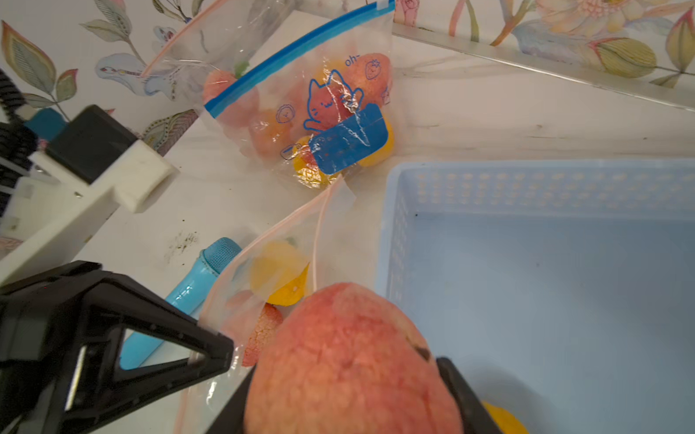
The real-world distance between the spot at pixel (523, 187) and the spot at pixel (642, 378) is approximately 17 cm.
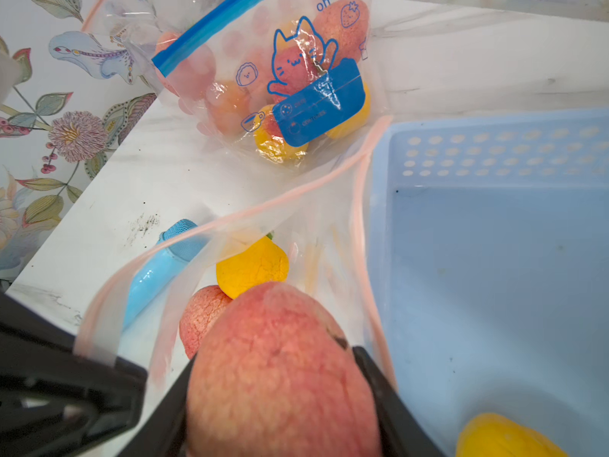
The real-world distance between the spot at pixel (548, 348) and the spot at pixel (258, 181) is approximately 30 cm.
